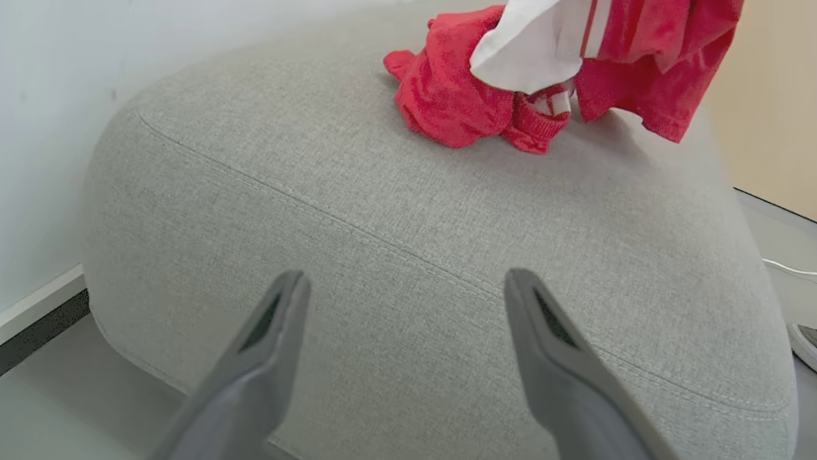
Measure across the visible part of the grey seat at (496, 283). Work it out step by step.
Real size ≈ 48.6 cm
Opposite edges: (157, 82), (790, 458)
Apparent size = sqrt((790 - 157)^2 + (458 - 82)^2) = 736 px
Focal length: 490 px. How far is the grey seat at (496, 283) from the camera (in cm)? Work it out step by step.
Depth = focal length * real size / apparent size = 490 * 48.6 / 736 = 32.4 cm
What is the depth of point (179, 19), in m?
0.510
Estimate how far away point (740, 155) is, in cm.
135.6
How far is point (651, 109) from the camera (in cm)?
38.4
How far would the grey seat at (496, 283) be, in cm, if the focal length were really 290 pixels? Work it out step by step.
Depth = focal length * real size / apparent size = 290 * 48.6 / 736 = 19.1 cm
